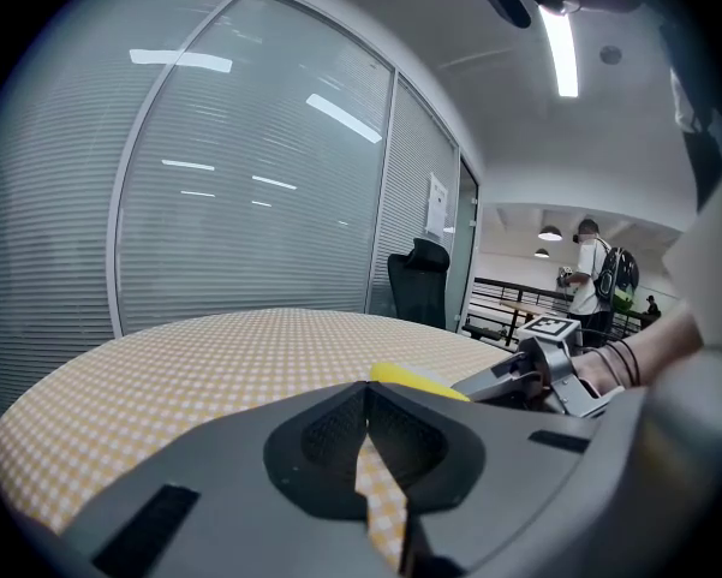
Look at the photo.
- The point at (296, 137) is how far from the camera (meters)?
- 0.578 m
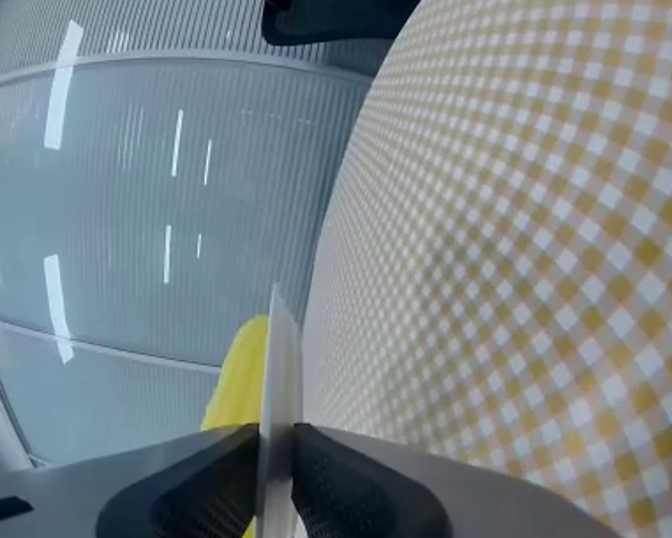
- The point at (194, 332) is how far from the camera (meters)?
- 0.839 m
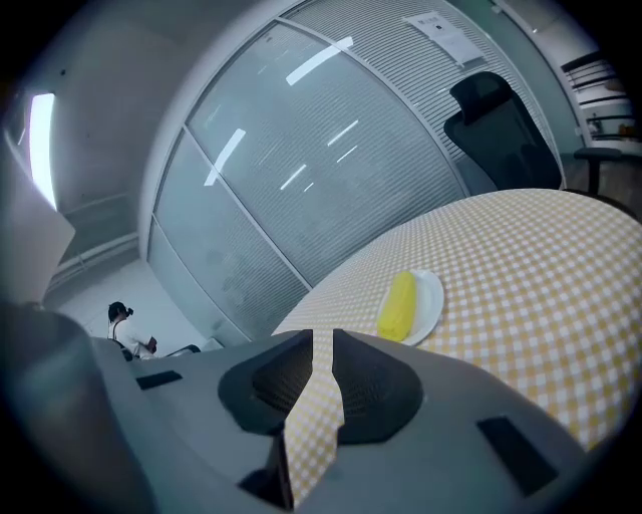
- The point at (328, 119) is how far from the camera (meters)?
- 0.604 m
